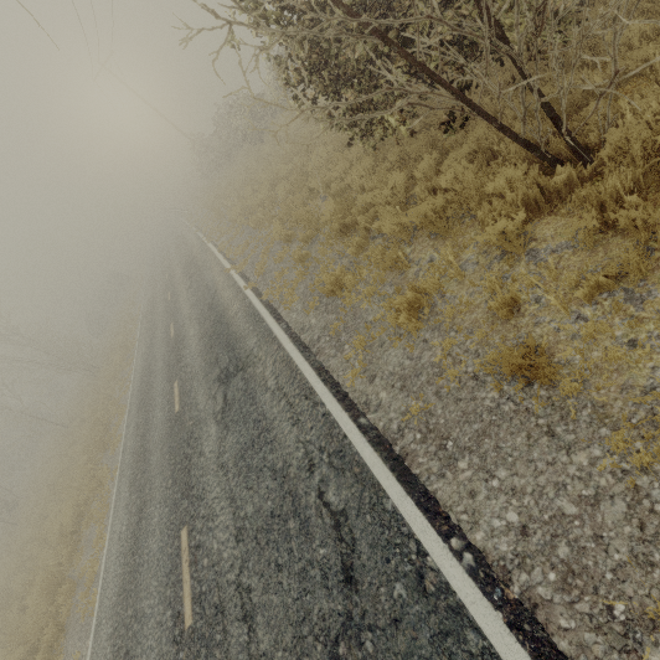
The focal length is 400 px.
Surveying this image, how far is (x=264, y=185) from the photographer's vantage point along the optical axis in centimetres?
1572

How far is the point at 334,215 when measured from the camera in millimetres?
8836

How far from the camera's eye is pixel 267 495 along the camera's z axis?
575 centimetres

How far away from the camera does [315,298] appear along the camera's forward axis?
326 inches

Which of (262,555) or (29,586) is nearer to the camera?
(262,555)

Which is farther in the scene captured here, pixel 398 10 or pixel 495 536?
pixel 398 10

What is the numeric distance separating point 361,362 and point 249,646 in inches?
144

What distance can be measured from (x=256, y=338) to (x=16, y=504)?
29229mm

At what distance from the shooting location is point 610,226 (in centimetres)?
411

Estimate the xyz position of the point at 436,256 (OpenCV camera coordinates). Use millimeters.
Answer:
(1564, -1104, 5971)

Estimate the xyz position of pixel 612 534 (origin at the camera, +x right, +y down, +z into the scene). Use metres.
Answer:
(1.98, 1.44, 2.90)

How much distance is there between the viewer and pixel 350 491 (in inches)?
184

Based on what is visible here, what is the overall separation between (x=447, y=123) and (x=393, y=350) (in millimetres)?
3407

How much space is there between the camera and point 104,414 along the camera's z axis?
19.5m

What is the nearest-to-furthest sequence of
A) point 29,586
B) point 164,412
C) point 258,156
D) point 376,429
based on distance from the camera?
point 376,429
point 164,412
point 29,586
point 258,156

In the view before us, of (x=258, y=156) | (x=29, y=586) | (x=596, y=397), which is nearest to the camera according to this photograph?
(x=596, y=397)

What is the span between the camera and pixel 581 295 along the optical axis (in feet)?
12.4

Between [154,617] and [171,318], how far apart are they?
43.4 ft

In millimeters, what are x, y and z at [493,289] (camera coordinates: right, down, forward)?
(1932, -485, 4811)

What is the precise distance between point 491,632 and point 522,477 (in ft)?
3.90

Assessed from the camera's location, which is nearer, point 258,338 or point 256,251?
point 258,338

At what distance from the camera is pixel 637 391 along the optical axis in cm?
322

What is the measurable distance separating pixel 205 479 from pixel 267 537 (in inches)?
103
